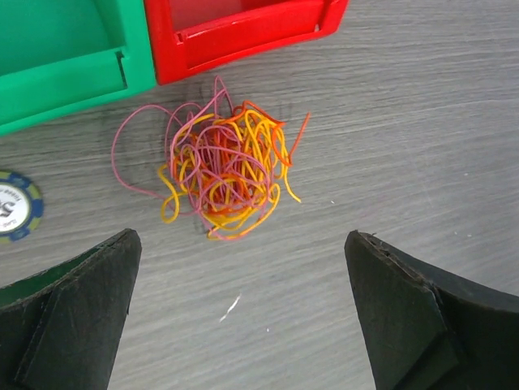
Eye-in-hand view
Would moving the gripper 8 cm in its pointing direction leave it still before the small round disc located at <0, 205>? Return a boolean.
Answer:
False
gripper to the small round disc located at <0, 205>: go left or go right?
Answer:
Left.
